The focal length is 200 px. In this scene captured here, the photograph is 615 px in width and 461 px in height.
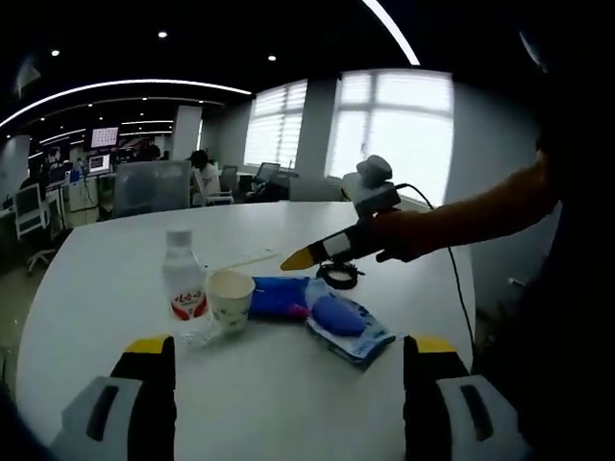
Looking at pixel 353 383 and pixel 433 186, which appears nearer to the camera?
pixel 353 383

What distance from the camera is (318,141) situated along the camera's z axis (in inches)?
108.62

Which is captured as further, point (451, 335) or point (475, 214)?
point (451, 335)

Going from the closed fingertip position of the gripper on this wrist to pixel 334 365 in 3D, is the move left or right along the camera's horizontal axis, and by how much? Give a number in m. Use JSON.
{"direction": "right", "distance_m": 0.049}

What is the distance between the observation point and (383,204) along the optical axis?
0.240 metres

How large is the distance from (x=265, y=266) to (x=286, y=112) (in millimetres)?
3522

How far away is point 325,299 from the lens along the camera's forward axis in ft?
1.209

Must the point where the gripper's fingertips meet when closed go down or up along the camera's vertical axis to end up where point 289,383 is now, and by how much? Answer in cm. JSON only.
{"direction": "down", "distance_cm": 13.8}

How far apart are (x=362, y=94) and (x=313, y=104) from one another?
2.749ft

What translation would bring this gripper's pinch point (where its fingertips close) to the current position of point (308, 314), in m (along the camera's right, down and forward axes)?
(0.013, 0.081, 0.216)

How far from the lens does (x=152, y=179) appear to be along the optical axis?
2.770ft

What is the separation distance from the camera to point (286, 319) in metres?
0.332

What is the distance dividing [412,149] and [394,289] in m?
2.091

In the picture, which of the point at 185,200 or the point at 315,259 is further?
the point at 185,200

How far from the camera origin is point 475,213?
0.623ft

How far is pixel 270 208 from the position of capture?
92.0 cm

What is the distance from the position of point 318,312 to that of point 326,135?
282.7 cm

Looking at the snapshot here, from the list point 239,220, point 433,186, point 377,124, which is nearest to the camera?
point 239,220

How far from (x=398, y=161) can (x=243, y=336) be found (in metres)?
2.378

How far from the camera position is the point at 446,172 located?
1.651 m

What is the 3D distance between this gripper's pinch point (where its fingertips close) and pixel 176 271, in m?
0.160

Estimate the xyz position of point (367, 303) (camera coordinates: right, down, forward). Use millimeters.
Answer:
(133, 132, 390)

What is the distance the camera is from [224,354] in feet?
0.799

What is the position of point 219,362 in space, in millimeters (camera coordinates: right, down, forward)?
(-116, 172, 230)

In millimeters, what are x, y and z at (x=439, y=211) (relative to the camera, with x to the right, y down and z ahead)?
(176, -36, 216)

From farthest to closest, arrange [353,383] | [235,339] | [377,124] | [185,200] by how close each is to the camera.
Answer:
[377,124], [185,200], [235,339], [353,383]

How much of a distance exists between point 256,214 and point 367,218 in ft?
2.132
